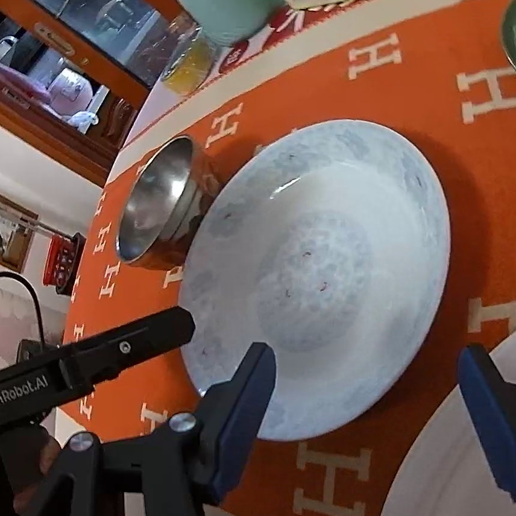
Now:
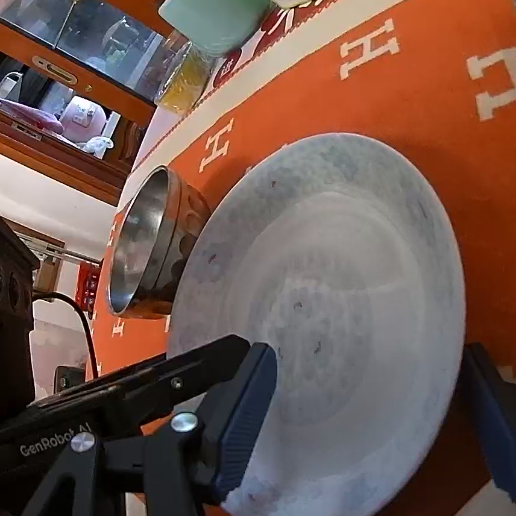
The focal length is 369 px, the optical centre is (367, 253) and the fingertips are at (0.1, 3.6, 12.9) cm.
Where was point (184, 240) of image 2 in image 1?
[203, 199]
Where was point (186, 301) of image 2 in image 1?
[200, 251]
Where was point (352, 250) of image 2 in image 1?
[358, 211]
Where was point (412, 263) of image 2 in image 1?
[406, 221]
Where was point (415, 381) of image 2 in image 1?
[404, 309]
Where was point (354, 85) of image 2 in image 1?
[360, 85]
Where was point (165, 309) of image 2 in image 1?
[176, 258]
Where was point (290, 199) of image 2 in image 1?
[304, 170]
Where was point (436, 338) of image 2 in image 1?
[423, 276]
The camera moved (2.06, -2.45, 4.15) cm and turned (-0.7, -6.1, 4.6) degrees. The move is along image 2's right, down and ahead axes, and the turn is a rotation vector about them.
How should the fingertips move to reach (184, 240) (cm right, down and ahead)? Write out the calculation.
Match in image 1: (203, 199)
Lens distortion: significant, but it mostly cancels in the depth
Corrected for the turn = (203, 199) rotated by (0.7, 6.1, -4.6) degrees = (244, 208)
Disparity in x = 244 - 184 = 60 px
Pixels from centre = 244 - 367 = -123 px
Depth = (focal length × move right - pixels from centre × move ahead) / disparity = (369 × 2.06 - (-123) × 4.15) / 60 = (760.14 - (-510.45)) / 60 = 1270.59 / 60 = 21.2 cm
Right of the camera ≈ -11.5 cm
Down from the camera ≈ -0.8 cm
From the fingertips = (right, down, depth) - fingertips = (-11.5, -0.8, 21.2) - (0.1, 3.6, 12.9) = (-11.6, -4.4, 8.3) cm
Between the fingers? no
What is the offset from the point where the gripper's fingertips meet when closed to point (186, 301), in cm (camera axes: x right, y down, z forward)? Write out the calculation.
Match in image 1: (200, 251)
Lens distortion: too large to triangulate
Depth by eye ≈ 19.9 cm
Right of the camera ≈ -10.7 cm
Down from the camera ≈ 2.8 cm
From the fingertips = (right, down, depth) - fingertips = (-10.7, 2.8, 19.9) - (0.1, 3.6, 12.9) = (-10.8, -0.8, 7.0) cm
Between the fingers? no
